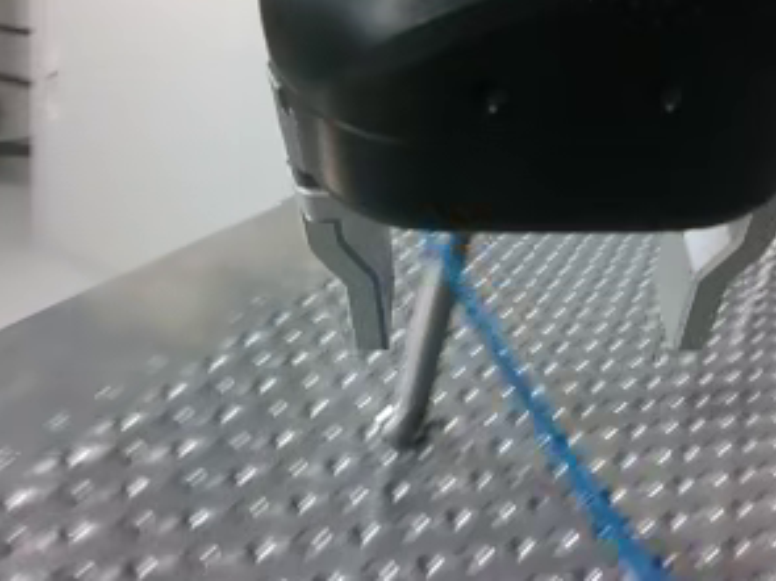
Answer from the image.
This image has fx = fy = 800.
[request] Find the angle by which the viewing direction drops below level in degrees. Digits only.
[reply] 27
